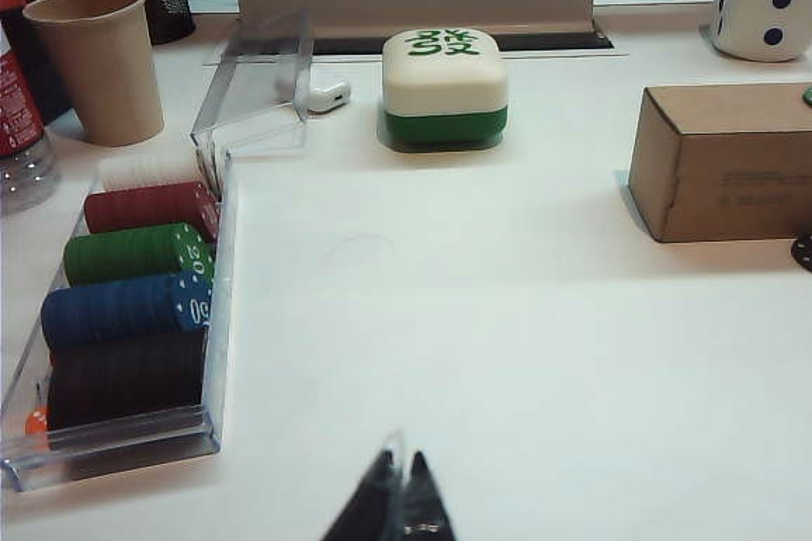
With the gripper opened to 4 centimetres, will the white-and-green case at column 444, row 89 fit between the fingers?
Answer:
No.
How far off is the white-and-green case at column 444, row 89 from the paper cup at column 94, row 65 (centimetres)? Use a full sentence.
Answer:
Between the paper cup at column 94, row 65 and the white-and-green case at column 444, row 89, the distance is 22.8 centimetres.
For the paper cup at column 94, row 65 and the box at column 766, row 163, whose distance to the camera is larger? Use a full sentence.
Answer:
Of the paper cup at column 94, row 65 and the box at column 766, row 163, the one with the larger depth is the paper cup.
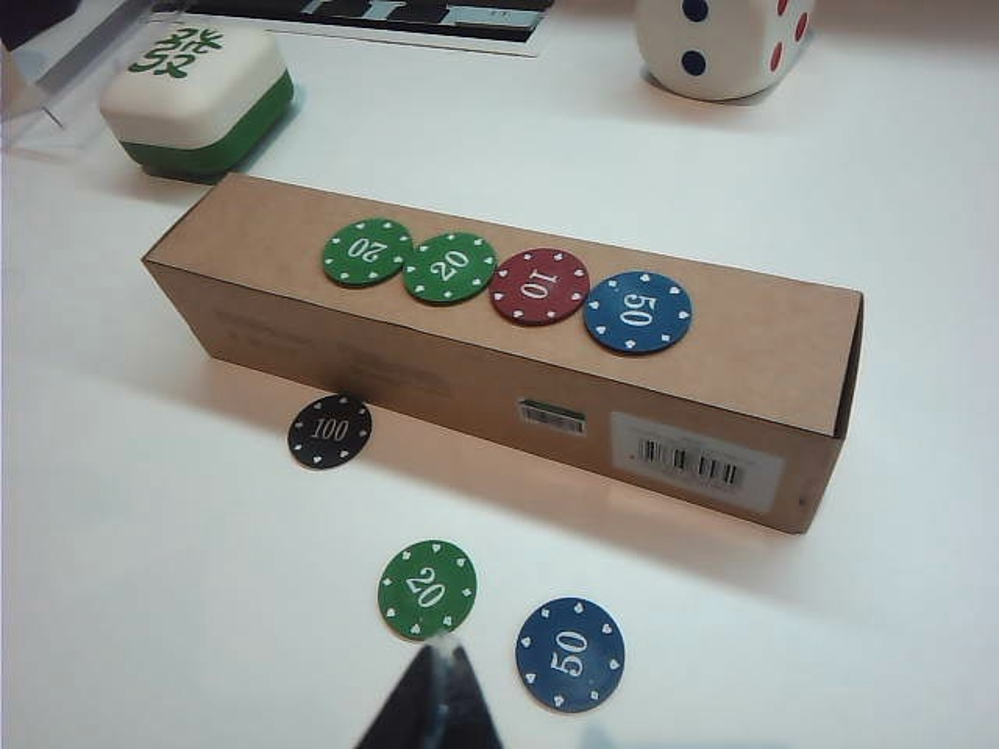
With the gripper opened to 15 centimetres, will the rectangular box at column 469, row 367 fit between the fingers?
Answer:
Yes.
How far off is the rectangular box at column 469, row 367 from the black chip at column 330, row 428 (centimetres)? Use a full sentence.
Answer:
Between the black chip at column 330, row 428 and the rectangular box at column 469, row 367, the distance is 9.0 centimetres.
For the rectangular box at column 469, row 367 and the black chip at column 330, row 428, whose distance to the camera is larger? Use a full sentence.
Answer:
Of the rectangular box at column 469, row 367 and the black chip at column 330, row 428, the one with the larger depth is the black chip.
